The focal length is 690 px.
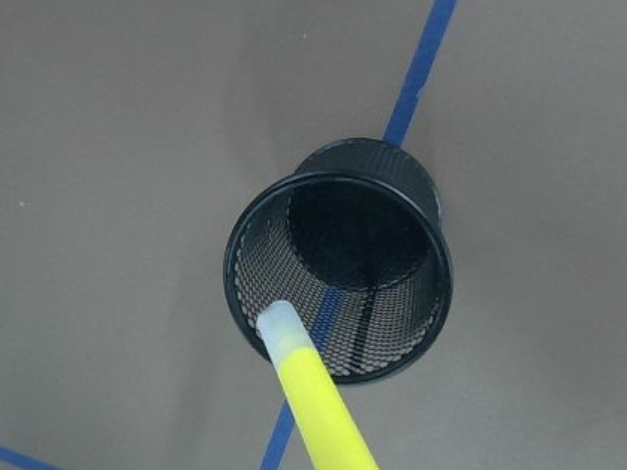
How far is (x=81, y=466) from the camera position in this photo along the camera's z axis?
1.430ft

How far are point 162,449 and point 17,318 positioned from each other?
11.6 cm

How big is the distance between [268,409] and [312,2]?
225 millimetres

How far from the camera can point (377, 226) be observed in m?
0.348

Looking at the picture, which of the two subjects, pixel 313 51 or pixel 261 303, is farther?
pixel 313 51

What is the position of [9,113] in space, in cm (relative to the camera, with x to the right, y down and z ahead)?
(-16.3, -6.6, 37.6)

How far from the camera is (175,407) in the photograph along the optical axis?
412 millimetres

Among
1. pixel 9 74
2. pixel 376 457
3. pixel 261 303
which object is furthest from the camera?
pixel 376 457

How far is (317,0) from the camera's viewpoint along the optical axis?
33.0 centimetres

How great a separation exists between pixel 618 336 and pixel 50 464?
0.345 m

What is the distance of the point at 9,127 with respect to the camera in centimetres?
37.8

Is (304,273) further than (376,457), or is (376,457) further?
(376,457)

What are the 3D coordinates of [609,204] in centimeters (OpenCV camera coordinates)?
(14.6, -1.5, 33.3)

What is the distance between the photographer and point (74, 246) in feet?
1.287

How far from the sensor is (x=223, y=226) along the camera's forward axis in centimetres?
37.3

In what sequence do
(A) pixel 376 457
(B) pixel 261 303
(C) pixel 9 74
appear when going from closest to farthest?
(B) pixel 261 303 < (C) pixel 9 74 < (A) pixel 376 457

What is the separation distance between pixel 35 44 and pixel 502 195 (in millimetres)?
252

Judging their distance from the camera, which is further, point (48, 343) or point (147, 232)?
point (48, 343)

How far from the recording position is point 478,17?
1.049 ft

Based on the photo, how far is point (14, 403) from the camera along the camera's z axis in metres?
0.431

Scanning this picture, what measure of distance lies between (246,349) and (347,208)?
0.105 m

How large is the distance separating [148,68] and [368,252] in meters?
0.147

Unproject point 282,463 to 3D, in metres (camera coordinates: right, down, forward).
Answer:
(-0.018, 0.134, 0.410)
